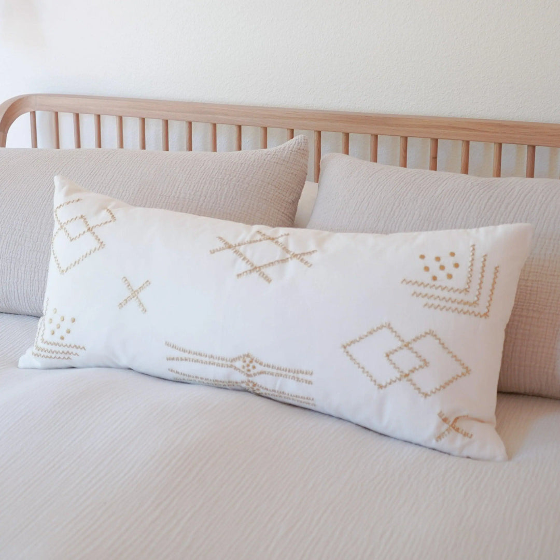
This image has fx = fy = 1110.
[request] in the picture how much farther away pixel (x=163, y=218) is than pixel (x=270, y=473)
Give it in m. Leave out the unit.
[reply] 0.36
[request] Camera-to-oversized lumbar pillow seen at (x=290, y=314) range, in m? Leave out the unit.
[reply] 2.01
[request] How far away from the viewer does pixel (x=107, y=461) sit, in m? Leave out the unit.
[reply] 1.86
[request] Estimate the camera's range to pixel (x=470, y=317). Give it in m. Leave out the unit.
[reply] 1.97
